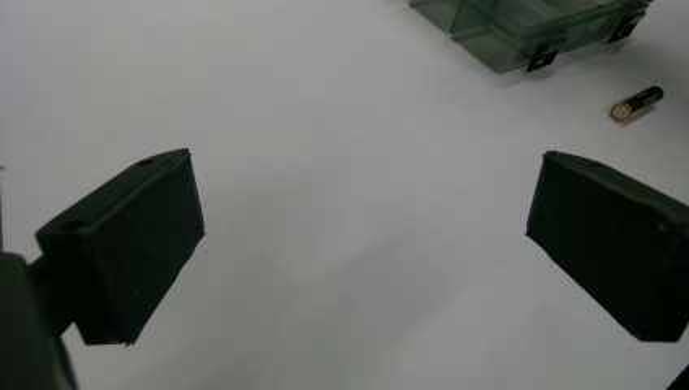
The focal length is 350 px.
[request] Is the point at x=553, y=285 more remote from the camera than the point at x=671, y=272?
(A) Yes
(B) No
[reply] (A) Yes
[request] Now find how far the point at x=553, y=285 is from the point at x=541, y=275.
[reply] 0.3in.
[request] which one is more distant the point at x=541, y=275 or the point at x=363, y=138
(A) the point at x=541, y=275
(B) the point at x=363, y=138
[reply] (B) the point at x=363, y=138
